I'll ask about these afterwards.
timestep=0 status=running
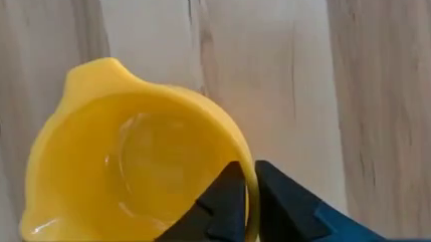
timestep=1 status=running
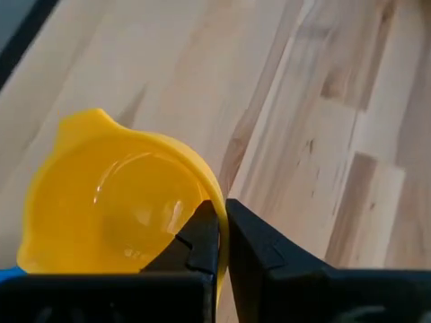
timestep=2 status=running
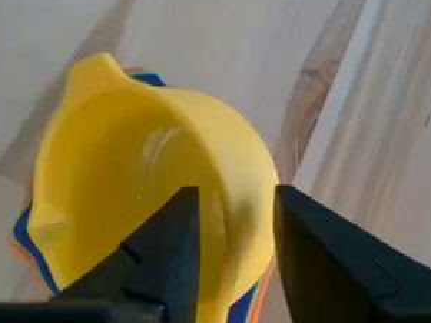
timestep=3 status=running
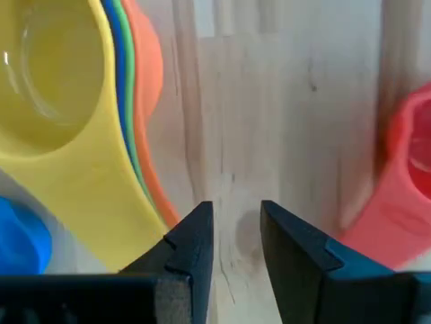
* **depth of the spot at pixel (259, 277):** 17.2 cm.
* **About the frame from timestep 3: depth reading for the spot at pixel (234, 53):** 14.5 cm.
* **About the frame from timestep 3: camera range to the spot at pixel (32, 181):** 10.6 cm.
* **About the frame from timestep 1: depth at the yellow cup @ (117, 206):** 12.4 cm.
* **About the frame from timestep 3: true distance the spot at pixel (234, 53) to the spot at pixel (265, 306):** 14.6 cm.
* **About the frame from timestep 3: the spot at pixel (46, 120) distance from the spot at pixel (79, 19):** 5.3 cm.
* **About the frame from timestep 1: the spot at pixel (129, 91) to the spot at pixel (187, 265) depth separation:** 20.3 cm.
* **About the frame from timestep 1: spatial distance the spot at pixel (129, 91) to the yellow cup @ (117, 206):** 16.7 cm.
